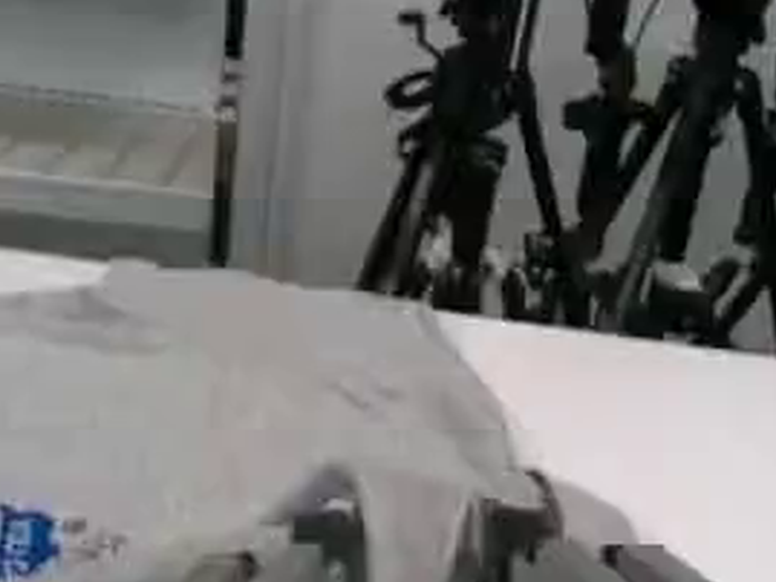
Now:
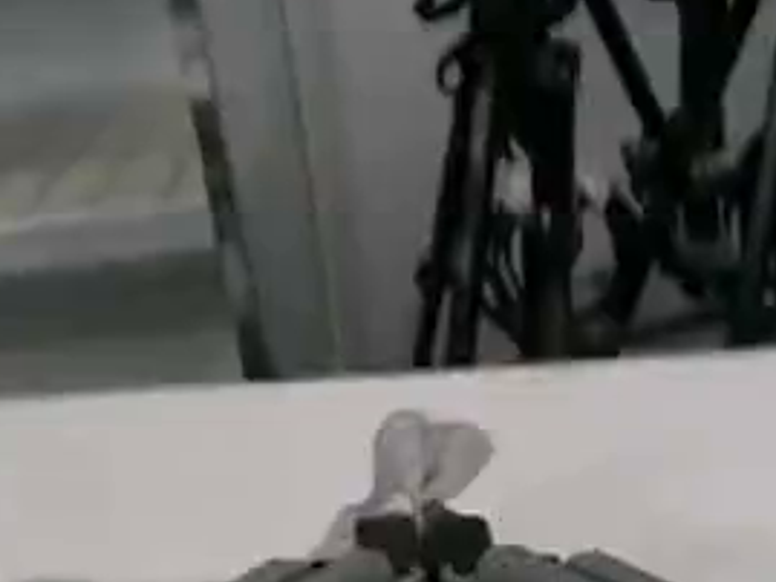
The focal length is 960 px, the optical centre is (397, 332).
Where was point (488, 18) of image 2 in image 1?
[444, 113]
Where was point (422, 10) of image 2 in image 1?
[393, 95]
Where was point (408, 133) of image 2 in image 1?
[353, 196]
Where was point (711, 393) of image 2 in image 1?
[541, 347]
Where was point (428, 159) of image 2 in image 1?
[365, 221]
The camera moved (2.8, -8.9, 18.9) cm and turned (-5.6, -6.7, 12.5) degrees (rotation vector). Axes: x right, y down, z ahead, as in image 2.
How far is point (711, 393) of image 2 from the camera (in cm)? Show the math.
Match in image 1: (541, 347)
Lens distortion: small
With the camera's turn undone = (541, 347) rotated by (5.6, 6.7, -12.5) degrees = (648, 208)
Shift in y = 208 - 393 = -185 px
Pixels from centre = 208 - 332 = -124 px
Depth = (focal length * move down - pixels from centre * move ahead) / shift = (960 * (-8.9) - (-124) * 18.9) / (-185) = (-8544 - (-2343.6)) / (-185) = -6200.4 / (-185) = 33.5 cm
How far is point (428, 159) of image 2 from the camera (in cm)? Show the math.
Match in image 1: (365, 221)
Lens distortion: small
With the camera's turn undone = (365, 221) rotated by (5.6, 6.7, -12.5) degrees = (443, 122)
Shift in y = 122 - 159 = -37 px
Pixels from centre = 122 - 332 = -210 px
Depth = (focal length * move down - pixels from centre * move ahead) / shift = (960 * (-8.9) - (-210) * 18.9) / (-37) = (-8544 - (-3969)) / (-37) = -4575 / (-37) = 123.6 cm
